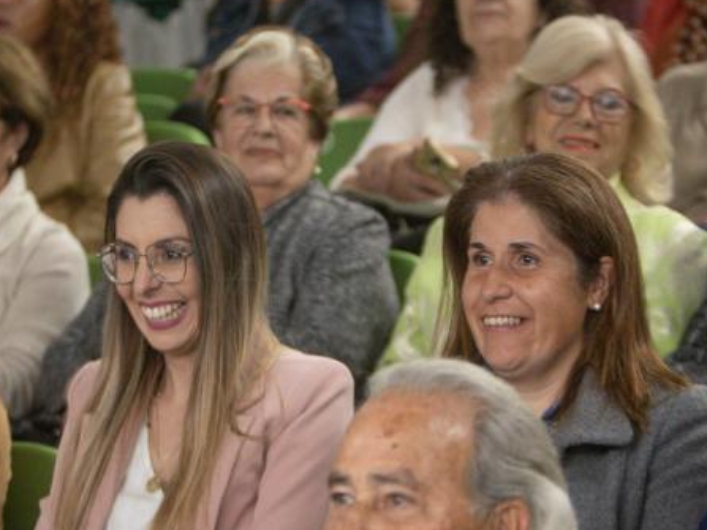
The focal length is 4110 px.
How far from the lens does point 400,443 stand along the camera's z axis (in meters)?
4.39

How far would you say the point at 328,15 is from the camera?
10.4m

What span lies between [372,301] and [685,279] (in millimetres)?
603

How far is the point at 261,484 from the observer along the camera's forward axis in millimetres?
5402

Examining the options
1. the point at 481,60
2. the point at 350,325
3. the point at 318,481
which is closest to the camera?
the point at 318,481

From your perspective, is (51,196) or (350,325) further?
(51,196)

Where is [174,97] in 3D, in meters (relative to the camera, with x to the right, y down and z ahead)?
(-0.49, -0.46, 11.31)

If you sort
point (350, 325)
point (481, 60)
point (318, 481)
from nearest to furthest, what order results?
point (318, 481), point (350, 325), point (481, 60)

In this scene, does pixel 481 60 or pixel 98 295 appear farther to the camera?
pixel 481 60

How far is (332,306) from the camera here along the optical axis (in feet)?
22.8

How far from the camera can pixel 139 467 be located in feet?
18.4

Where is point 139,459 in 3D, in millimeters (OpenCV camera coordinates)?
(-292, 266, 5613)

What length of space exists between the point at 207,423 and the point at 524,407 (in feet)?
3.22

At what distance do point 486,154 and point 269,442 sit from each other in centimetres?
302

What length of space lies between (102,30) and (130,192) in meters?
4.09

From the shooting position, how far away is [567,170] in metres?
5.40

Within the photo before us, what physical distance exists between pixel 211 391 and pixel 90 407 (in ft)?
0.97

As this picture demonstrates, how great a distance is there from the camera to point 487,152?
831 centimetres

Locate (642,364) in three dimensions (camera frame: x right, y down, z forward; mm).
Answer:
(375, 129, 5312)

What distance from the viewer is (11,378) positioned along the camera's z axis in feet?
24.0

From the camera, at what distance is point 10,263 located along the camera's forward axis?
769 cm

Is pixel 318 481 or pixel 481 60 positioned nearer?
pixel 318 481

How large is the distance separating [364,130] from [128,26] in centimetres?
378
